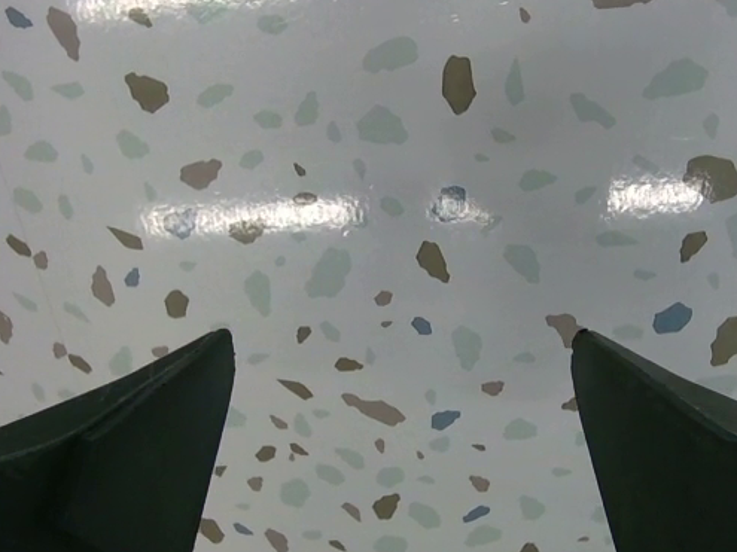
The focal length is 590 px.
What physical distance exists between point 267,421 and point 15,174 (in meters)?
0.166

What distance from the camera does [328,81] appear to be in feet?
0.738

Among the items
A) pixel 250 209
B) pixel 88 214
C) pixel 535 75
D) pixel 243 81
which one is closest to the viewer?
pixel 535 75

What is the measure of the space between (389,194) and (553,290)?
0.077 meters

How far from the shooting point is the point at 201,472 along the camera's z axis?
12.9 cm

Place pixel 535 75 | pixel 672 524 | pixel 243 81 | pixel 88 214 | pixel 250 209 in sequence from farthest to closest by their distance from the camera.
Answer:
1. pixel 88 214
2. pixel 250 209
3. pixel 243 81
4. pixel 535 75
5. pixel 672 524

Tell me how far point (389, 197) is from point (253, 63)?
74 millimetres

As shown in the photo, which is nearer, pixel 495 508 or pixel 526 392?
pixel 526 392

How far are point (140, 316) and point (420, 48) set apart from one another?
18.4 cm

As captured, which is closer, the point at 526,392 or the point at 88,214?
the point at 526,392

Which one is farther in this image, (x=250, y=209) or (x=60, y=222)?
(x=60, y=222)

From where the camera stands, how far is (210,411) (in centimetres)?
13.4

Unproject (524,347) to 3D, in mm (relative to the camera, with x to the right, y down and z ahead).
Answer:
(67, 31, 248)

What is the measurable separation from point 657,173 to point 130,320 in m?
0.247

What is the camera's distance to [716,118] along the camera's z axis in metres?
0.195

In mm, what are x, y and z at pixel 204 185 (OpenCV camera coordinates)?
(-70, -39, 256)

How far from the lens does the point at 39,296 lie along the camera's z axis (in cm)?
30.4

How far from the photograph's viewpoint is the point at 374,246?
247 millimetres

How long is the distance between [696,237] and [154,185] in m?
0.224

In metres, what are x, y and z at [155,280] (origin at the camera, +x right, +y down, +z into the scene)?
(-0.100, 0.002, 0.282)

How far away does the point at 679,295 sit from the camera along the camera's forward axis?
0.729 ft

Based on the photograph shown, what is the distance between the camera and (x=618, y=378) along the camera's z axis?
0.114m

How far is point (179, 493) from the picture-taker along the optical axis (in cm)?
11.6
